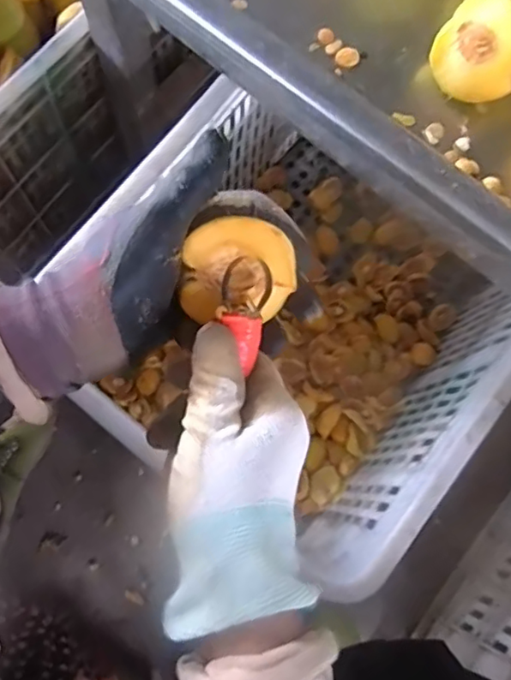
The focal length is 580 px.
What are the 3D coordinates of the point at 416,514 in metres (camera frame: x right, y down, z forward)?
(0.123, 0.134, 0.454)

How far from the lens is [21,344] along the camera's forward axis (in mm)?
259

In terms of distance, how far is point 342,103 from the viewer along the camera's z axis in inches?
13.13

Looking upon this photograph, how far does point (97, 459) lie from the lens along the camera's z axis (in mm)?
724

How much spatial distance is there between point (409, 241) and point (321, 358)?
22.0cm

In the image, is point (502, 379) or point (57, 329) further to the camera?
point (502, 379)

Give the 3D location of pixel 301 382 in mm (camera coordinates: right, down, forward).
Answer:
(53, 50, 684)

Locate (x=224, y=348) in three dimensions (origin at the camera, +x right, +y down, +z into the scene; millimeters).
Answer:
(-15, 4, 275)

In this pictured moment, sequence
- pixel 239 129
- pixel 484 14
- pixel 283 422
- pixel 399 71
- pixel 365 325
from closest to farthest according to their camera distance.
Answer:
pixel 283 422 → pixel 484 14 → pixel 399 71 → pixel 239 129 → pixel 365 325

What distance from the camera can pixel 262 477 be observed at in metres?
0.255

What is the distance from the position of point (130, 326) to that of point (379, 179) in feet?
0.761

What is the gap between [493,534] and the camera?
2.369 ft

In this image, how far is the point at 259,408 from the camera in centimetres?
27.4

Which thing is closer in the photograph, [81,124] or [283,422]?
[283,422]

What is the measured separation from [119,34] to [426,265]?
0.474m

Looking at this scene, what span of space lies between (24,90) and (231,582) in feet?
1.614

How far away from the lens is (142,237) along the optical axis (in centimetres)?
26.0

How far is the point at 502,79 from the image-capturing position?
1.233ft

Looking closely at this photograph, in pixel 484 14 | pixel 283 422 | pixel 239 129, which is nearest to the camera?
pixel 283 422

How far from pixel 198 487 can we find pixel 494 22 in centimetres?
33.4

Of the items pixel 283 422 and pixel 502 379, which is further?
pixel 502 379

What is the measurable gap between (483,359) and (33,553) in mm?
555

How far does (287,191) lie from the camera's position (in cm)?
81.4
